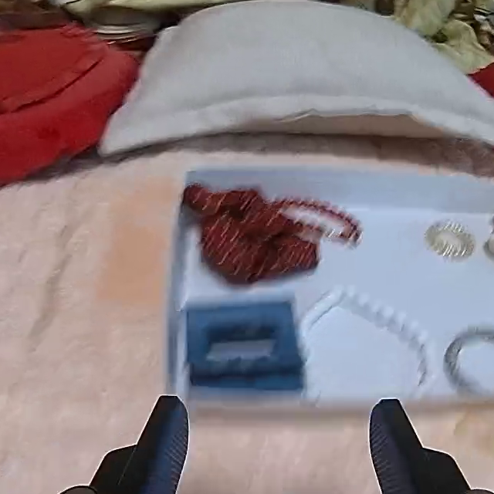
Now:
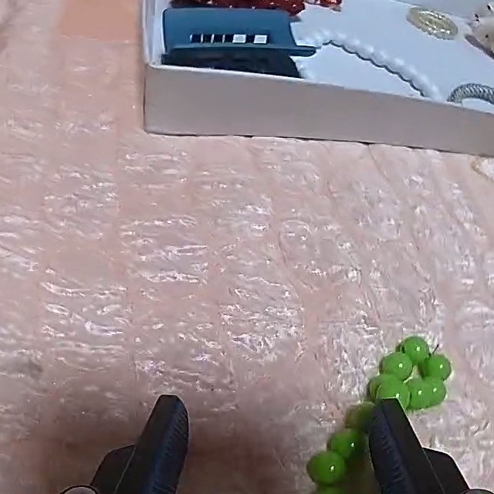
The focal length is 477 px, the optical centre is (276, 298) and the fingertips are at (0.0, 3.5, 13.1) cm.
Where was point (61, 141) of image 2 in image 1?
[104, 433]
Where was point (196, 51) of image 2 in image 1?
[212, 364]
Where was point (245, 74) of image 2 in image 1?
[252, 393]
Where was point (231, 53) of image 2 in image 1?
[241, 367]
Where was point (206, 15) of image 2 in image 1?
[223, 311]
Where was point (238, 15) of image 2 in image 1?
[252, 302]
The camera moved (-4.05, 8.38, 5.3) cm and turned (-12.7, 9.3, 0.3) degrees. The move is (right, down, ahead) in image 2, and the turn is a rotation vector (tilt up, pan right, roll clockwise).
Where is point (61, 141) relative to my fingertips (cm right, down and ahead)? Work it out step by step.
Same point in image 1: (104, 433)
Lens distortion: too large to triangulate
Estimated depth ≈ 16.9 cm
Right of the camera ≈ -8.6 cm
Down from the camera ≈ -6.3 cm
From the fingertips = (right, down, depth) - fingertips = (-8.6, -6.3, 16.9) - (0.0, 3.5, 13.1) = (-8.6, -9.8, 3.8) cm
Is that point where the fingertips would close? no
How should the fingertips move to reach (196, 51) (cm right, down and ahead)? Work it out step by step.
Same point in image 1: (212, 364)
Lens distortion: too large to triangulate
Estimated depth ≈ 18.2 cm
Right of the camera ≈ -3.4 cm
Down from the camera ≈ -10.6 cm
From the fingertips = (right, down, depth) - fingertips = (-3.4, -10.6, 18.2) - (0.0, 3.5, 13.1) = (-3.4, -14.1, 5.1) cm
Is that point where the fingertips would close? no
